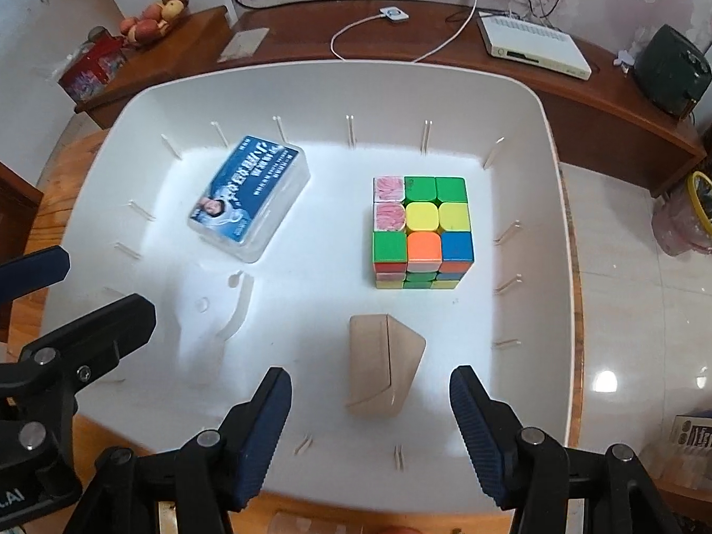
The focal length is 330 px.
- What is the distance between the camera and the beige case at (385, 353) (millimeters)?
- approximately 179 mm
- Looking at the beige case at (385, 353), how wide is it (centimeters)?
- approximately 3.9 cm
